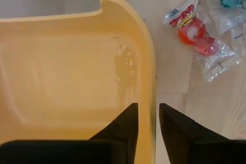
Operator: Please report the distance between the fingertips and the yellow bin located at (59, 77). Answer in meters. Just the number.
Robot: 0.125
